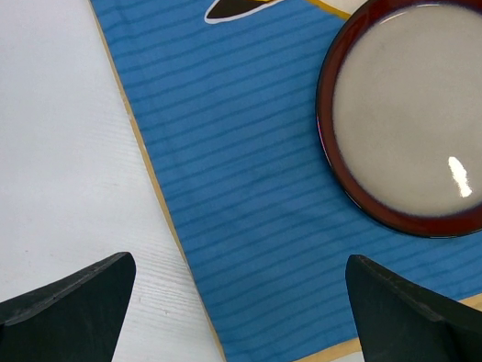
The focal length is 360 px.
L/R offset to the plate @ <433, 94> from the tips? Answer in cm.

right by 15.3 cm

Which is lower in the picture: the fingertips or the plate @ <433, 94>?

the fingertips

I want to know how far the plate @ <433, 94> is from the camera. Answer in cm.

approximately 29.2 cm

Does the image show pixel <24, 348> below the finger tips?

yes

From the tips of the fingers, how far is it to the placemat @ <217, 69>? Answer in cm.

approximately 19.3 cm

